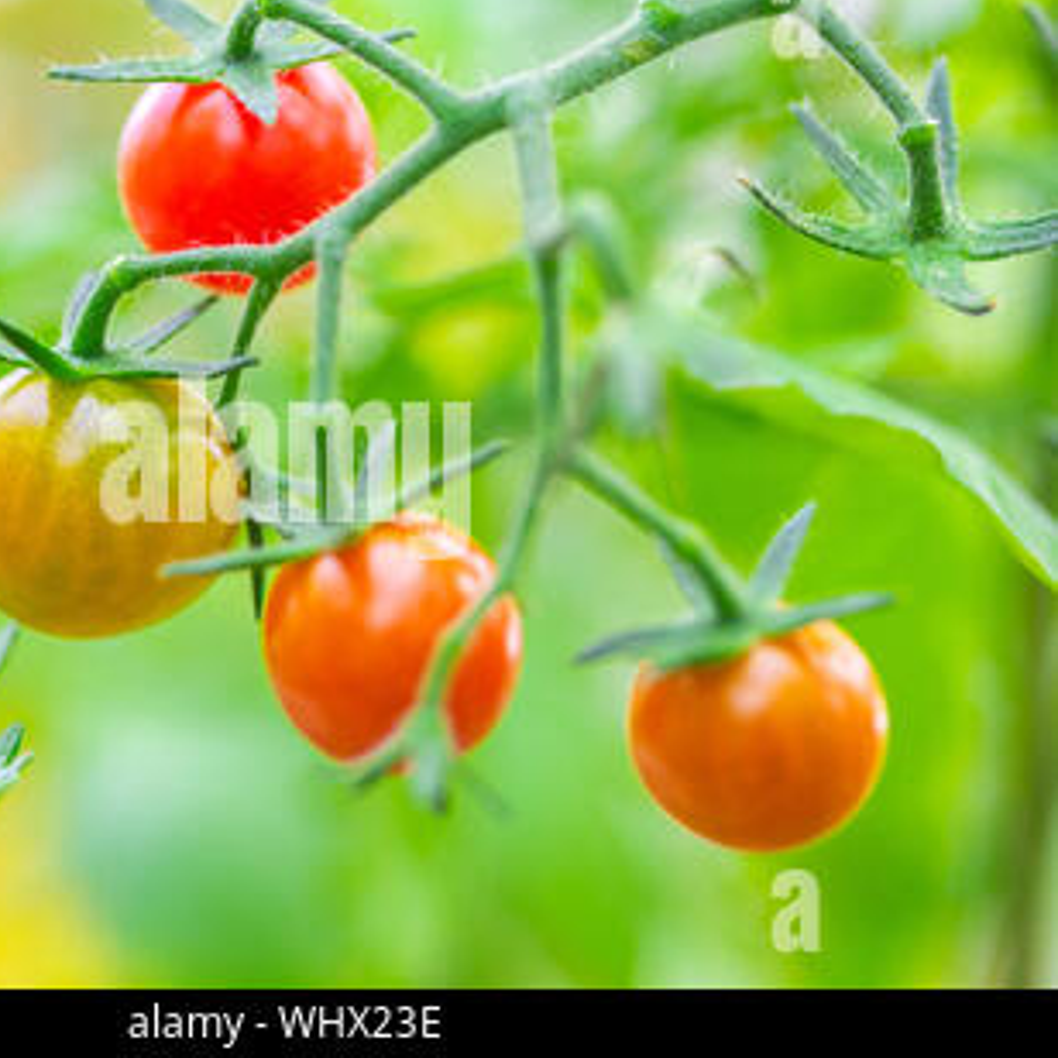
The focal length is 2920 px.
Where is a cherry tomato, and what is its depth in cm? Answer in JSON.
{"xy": [87, 499], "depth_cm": 24.8}
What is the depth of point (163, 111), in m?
0.261
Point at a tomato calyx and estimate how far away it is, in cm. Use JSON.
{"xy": [87, 362], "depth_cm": 25.0}
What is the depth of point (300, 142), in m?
0.259
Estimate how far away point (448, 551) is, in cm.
24.3
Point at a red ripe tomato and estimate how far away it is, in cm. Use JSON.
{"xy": [386, 637], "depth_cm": 23.9}
